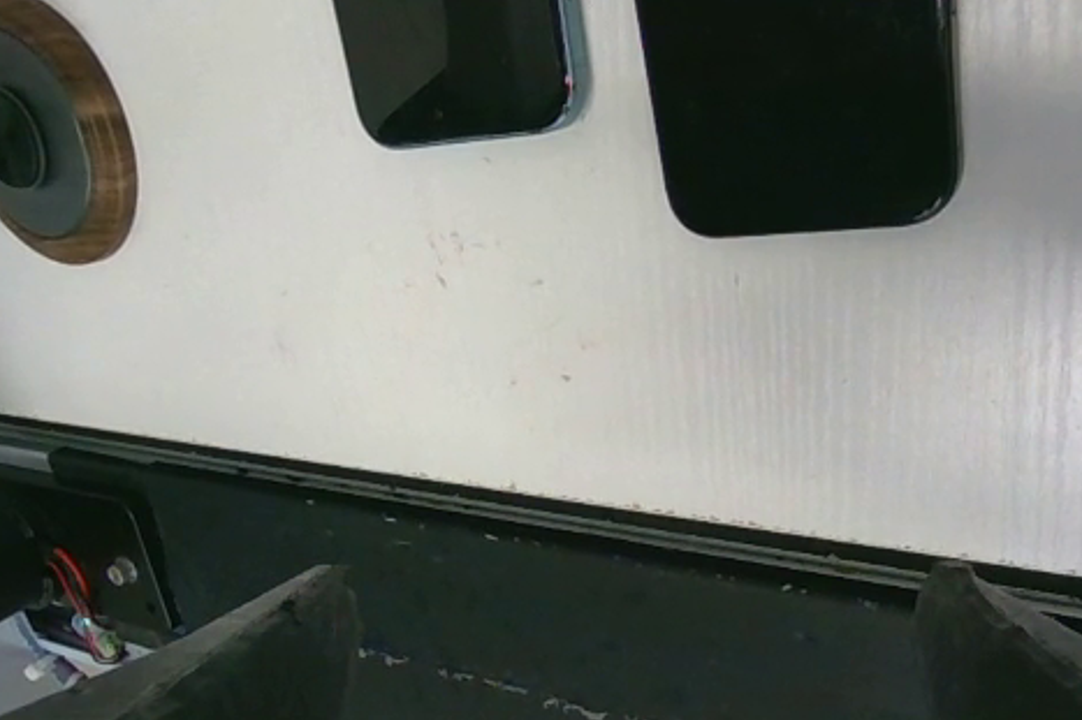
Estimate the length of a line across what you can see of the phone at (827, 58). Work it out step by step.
Real span ~ 7.2 cm
Opposite edges: (646, 68), (954, 52)
Span in the image = sqrt((954 - 646)**2 + (68 - 52)**2) = 308 px
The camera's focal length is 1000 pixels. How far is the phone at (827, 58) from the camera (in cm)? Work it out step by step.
Distance = focal length * real span / span in the image = 1000 * 7.2 / 308 = 23.4 cm
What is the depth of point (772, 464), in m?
0.277
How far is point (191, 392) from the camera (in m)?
0.385
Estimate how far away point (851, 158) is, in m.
0.227
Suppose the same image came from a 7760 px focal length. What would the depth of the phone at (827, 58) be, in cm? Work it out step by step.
Distance = focal length * real span / span in the image = 7760 * 7.2 / 308 = 181.4 cm
